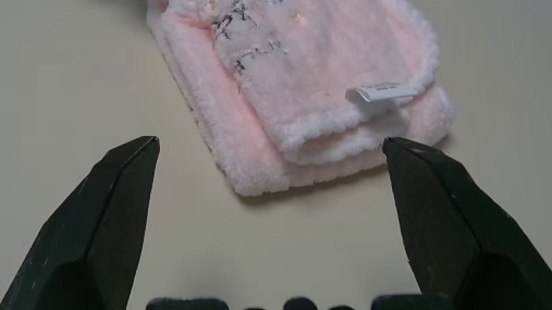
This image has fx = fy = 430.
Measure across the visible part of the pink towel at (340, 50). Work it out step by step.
True size: about 14.6 cm
Opposite edges: (181, 90), (430, 28)
Apparent size = sqrt((430 - 181)^2 + (90 - 28)^2) = 257 px
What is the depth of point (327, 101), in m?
0.211
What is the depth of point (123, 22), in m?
0.279
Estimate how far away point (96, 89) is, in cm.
23.3
